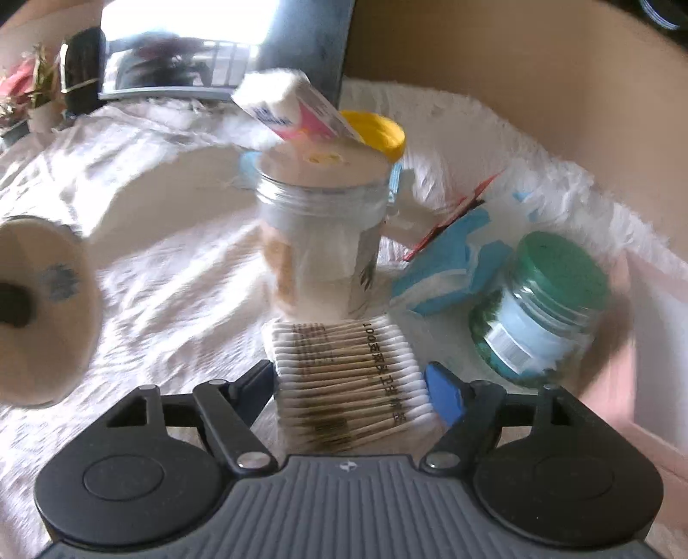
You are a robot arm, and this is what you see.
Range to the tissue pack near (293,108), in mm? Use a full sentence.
The distance between the lens and the tissue pack near (293,108) is 149 millimetres.
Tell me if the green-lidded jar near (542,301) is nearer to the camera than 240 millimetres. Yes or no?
yes
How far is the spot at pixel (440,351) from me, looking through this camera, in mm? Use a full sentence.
The z-distance from the camera to the spot at pixel (440,351) is 191 millimetres.
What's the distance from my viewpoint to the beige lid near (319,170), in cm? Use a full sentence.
Seen from the camera, the beige lid near (319,170) lies at a depth of 14.7 centimetres.
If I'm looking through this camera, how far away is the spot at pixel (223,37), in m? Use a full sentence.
In camera coordinates, the spot at pixel (223,37) has a depth of 0.269 metres.
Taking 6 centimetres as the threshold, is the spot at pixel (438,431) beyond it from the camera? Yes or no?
yes
